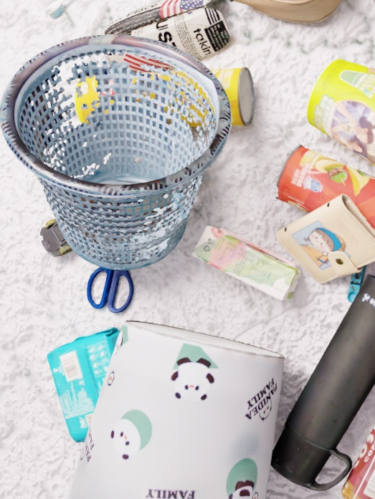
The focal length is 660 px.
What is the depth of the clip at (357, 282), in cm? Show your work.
Opposite edges: (362, 267), (350, 302)
Actual span: about 4.3 cm
Apparent span = sqrt((362 - 350)^2 + (302 - 267)^2) = 37 px
Depth = focal length * actual span / apparent span = 660 * 4.3 / 37 = 76.7 cm
